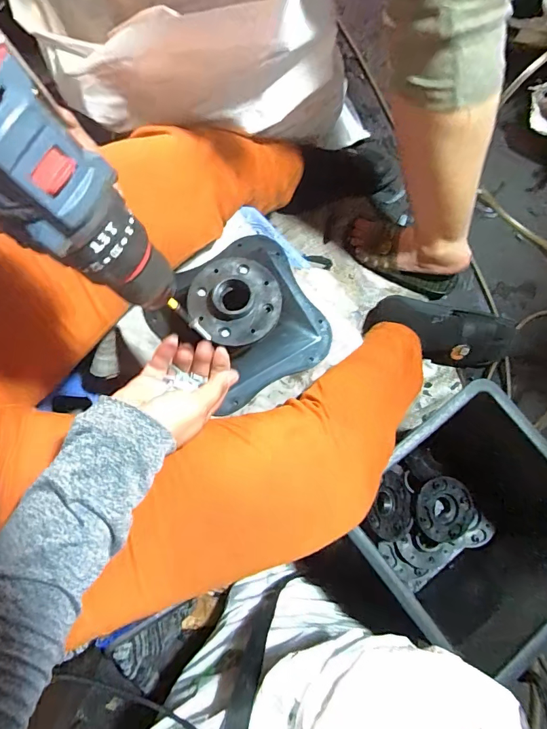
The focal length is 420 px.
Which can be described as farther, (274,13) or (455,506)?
(455,506)

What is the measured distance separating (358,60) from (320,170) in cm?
28.0

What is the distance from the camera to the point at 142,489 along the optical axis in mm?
320

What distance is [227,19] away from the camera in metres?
0.401

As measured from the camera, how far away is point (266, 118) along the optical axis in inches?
21.06

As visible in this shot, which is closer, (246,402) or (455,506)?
(246,402)

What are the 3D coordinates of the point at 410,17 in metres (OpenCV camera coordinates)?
(0.142, -0.357, 0.433)

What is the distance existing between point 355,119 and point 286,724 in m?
0.949

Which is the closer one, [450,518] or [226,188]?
[226,188]

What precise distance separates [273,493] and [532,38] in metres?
1.016

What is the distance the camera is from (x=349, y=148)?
805mm

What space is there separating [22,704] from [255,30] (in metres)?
0.566

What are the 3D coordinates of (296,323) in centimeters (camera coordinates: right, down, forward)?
(2.7, -4.9, 49.7)

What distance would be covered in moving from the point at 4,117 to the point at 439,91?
0.468m

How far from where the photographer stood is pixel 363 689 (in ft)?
1.380

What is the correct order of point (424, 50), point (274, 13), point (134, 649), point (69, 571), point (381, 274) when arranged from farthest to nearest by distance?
point (381, 274), point (134, 649), point (424, 50), point (274, 13), point (69, 571)

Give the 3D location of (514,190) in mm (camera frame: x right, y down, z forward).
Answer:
(487, -351, 848)

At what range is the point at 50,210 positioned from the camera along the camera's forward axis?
19.0 centimetres

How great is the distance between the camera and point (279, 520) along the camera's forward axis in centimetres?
36.1

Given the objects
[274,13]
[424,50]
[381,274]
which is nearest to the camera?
[274,13]

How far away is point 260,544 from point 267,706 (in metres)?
0.229

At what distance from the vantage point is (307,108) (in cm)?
65.3

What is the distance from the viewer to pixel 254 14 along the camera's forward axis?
39.3 centimetres
